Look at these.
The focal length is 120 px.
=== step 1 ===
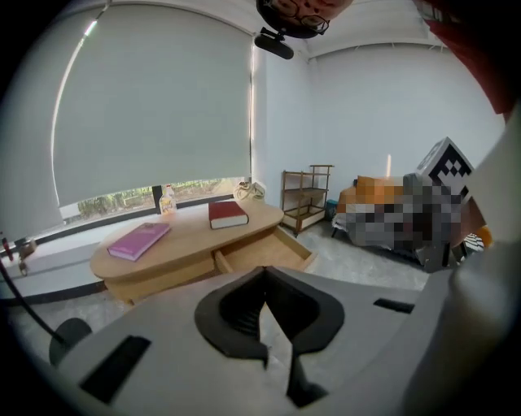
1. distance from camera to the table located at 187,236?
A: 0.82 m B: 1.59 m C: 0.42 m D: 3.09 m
C: 0.42 m
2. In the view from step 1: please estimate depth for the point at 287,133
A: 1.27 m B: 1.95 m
A: 1.27 m
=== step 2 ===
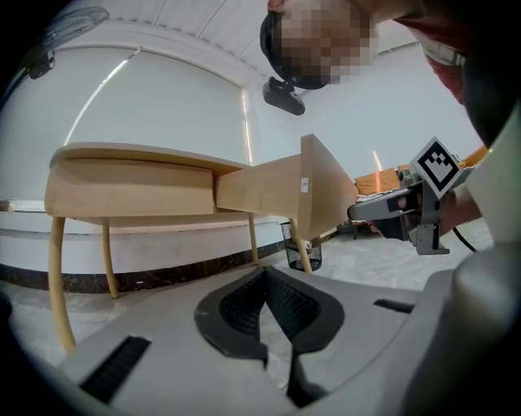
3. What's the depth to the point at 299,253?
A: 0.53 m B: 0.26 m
A: 0.53 m
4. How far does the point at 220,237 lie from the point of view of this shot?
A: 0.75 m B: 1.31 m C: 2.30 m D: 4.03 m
A: 0.75 m
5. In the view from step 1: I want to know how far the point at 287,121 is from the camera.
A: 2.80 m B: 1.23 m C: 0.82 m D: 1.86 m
B: 1.23 m
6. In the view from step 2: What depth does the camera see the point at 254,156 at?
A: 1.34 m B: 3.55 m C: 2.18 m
A: 1.34 m
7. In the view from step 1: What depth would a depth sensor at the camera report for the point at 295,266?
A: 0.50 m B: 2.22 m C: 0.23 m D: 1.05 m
A: 0.50 m
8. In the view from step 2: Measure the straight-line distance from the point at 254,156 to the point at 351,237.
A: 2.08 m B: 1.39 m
B: 1.39 m
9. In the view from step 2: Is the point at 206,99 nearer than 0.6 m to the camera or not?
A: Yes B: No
B: No
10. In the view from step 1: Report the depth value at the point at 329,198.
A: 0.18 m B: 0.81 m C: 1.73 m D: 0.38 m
C: 1.73 m
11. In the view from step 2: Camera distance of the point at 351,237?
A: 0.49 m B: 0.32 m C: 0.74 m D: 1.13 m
D: 1.13 m
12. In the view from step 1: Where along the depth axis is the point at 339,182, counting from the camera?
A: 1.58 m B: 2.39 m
A: 1.58 m
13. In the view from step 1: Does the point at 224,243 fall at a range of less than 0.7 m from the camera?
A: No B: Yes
B: Yes
